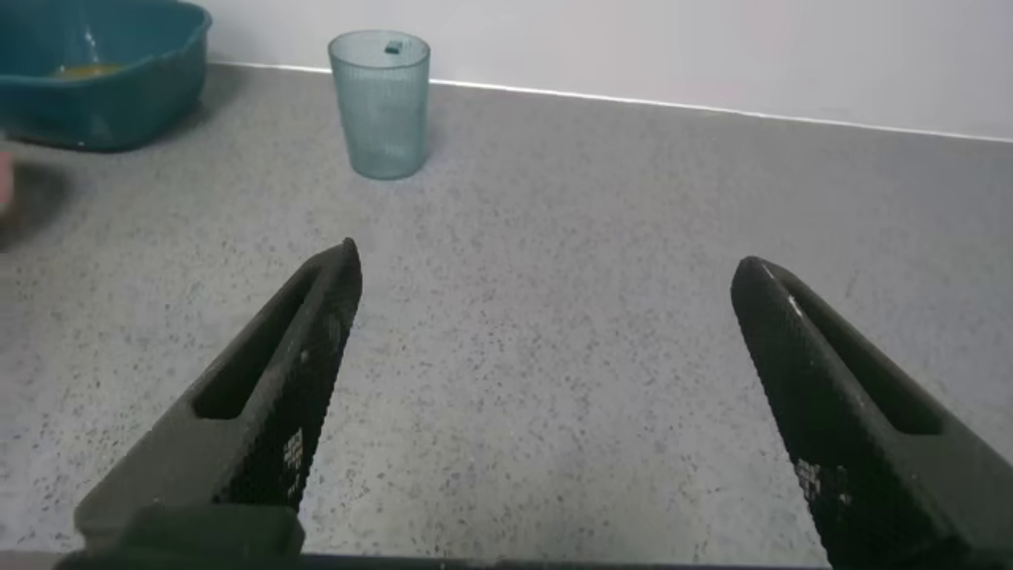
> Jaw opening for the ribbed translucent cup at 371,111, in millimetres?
74 millimetres
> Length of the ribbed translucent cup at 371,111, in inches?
5.2 inches
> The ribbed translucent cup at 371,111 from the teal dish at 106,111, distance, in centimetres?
22.6 centimetres
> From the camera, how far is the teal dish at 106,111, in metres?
0.433 metres
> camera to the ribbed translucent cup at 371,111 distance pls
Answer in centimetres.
43.2 centimetres
